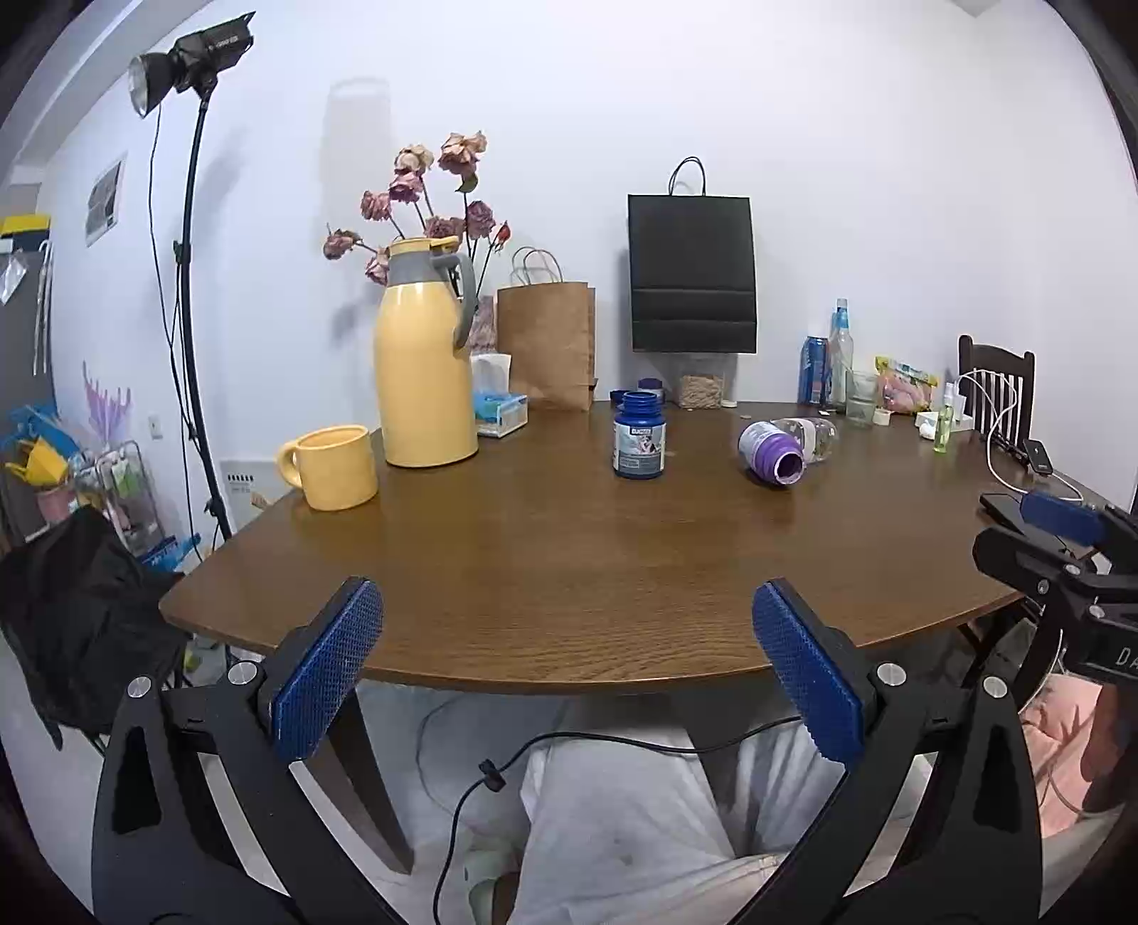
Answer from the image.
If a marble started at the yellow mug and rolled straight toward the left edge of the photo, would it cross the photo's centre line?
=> no
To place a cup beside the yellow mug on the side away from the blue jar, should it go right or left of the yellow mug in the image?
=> left
